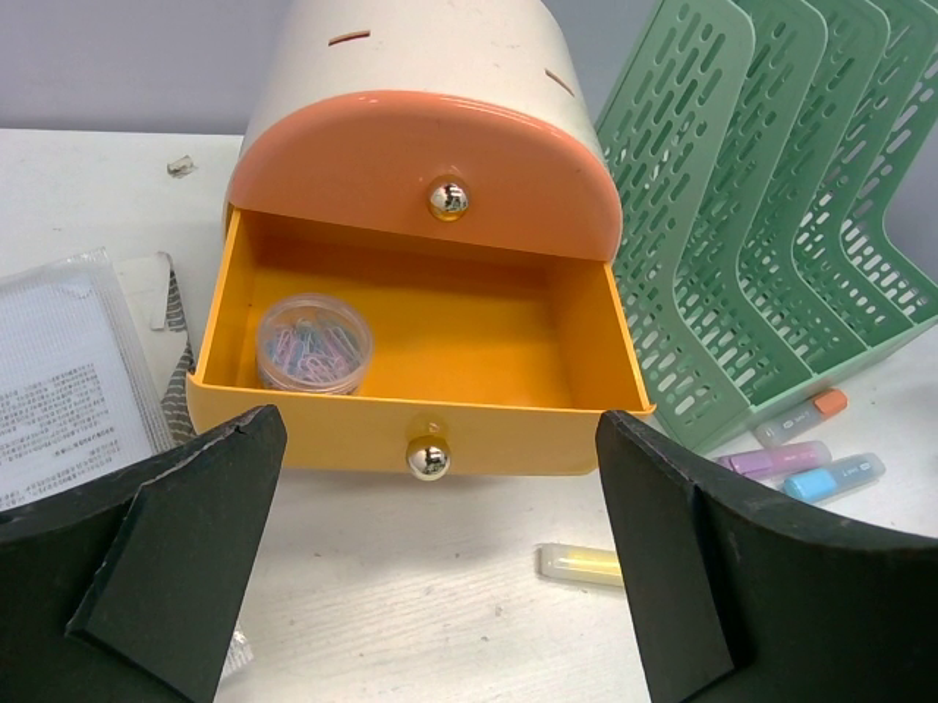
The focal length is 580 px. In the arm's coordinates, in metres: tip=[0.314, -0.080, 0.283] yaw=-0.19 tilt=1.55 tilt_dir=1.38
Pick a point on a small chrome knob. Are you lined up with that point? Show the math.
Small chrome knob: pixel (428, 453)
Spot straight below the gripper: (347, 639)
Offset right in the image ≈ 0.020 m
Offset up in the image ≈ 0.059 m
Image right, in the arm's axes = (cos(yaw), sin(yaw)) = (cos(-0.19), sin(-0.19)) = (0.982, -0.189)
Image up, in the arm's axes = (-sin(yaw), cos(yaw)) = (0.189, 0.982)
Move = offset right · image right + offset up · image up = 0.020 · (0.982, -0.189) + 0.059 · (0.189, 0.982) = (0.031, 0.054) m
Goal = tip + move = (0.314, -0.080) + (0.031, 0.054) = (0.345, -0.026) m
Distance to move = √(0.031² + 0.054²) = 0.062 m
Lined up (within 0.02 m)? 0.062 ≥ 0.02, so no
